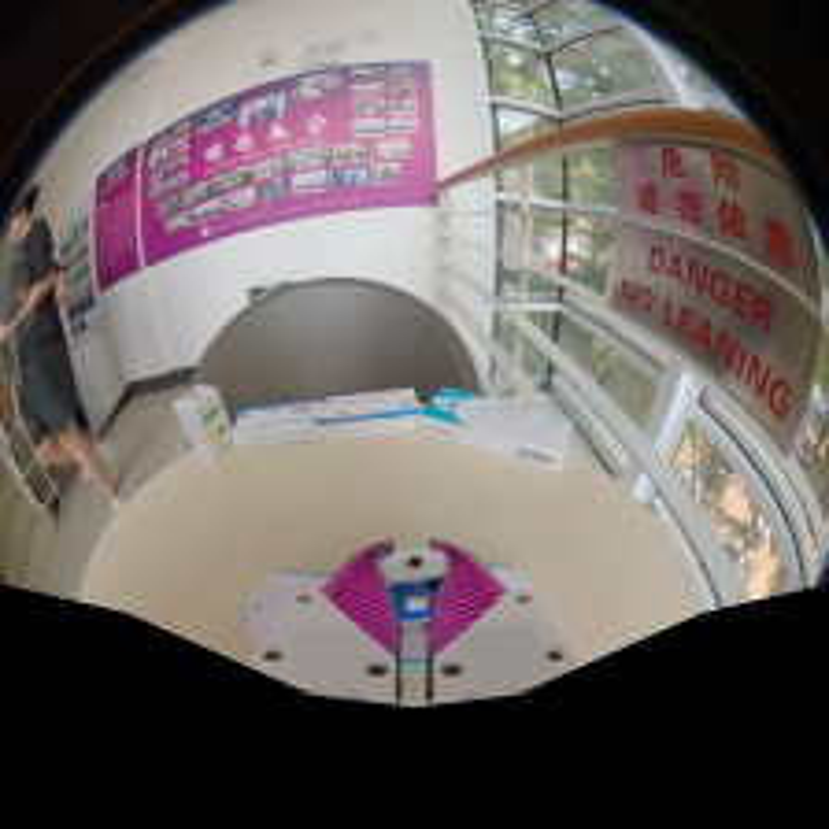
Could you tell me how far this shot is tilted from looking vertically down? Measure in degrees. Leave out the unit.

55

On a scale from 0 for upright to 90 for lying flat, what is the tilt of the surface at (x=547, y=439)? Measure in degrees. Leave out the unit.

85

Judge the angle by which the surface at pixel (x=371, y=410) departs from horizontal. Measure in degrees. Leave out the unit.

3

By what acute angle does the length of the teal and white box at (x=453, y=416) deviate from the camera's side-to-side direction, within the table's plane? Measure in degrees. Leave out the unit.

26

